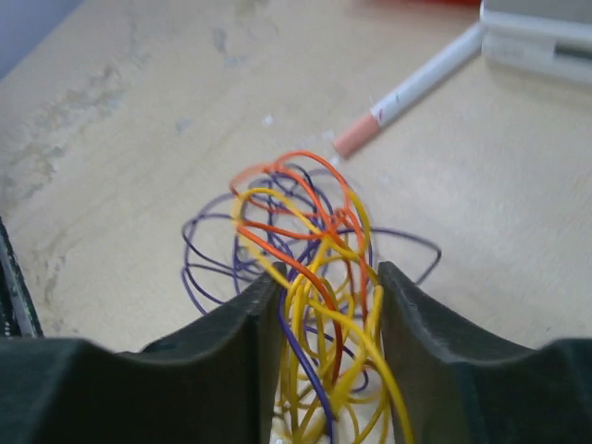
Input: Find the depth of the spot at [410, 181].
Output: 0.226 m
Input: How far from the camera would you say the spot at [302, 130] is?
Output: 0.280 m
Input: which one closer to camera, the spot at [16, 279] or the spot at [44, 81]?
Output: The spot at [16, 279]
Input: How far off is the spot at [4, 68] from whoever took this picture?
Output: 0.586 m
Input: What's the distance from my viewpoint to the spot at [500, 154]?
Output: 0.209 m
